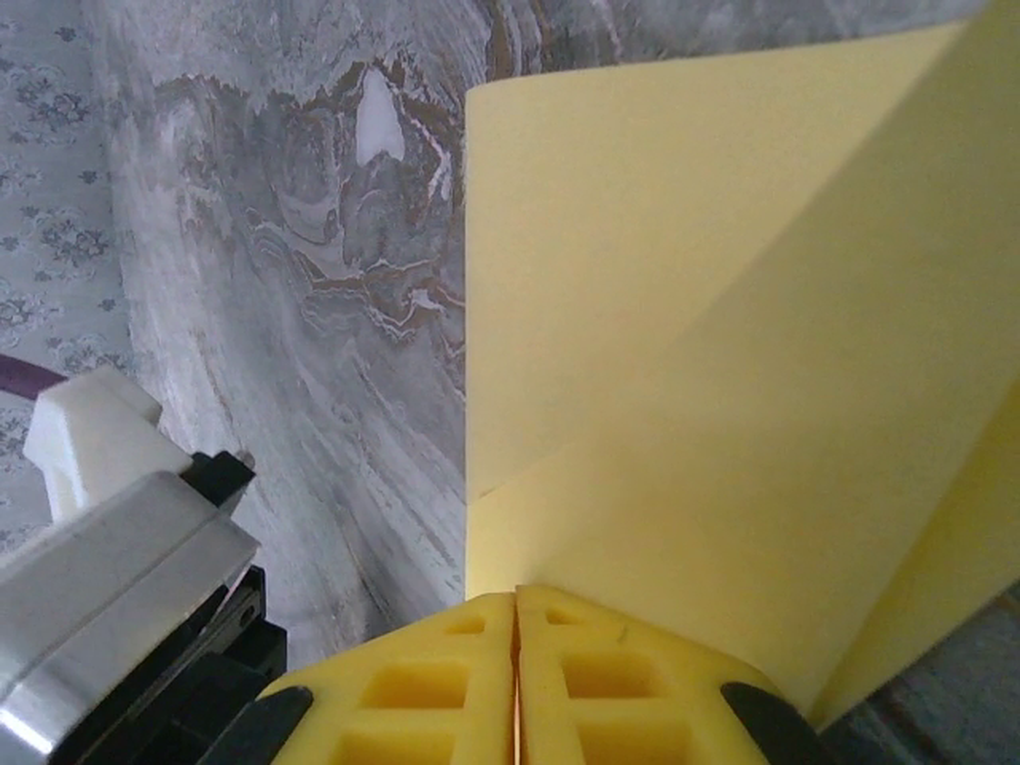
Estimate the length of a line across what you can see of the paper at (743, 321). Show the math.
Real size ≈ 6.2 cm
Edge pixels: (743, 56), (743, 659)
Size in pixels = 659 - 56 = 603 px
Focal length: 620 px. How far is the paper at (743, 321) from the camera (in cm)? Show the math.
Distance from the camera = focal length × real size / size in pixels = 620 × 6.2 / 603 = 6.4 cm
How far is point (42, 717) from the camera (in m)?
0.080
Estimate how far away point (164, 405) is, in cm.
44.8
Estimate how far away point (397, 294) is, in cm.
12.6
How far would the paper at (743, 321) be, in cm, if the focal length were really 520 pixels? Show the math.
Distance from the camera = focal length × real size / size in pixels = 520 × 6.2 / 603 = 5.3 cm
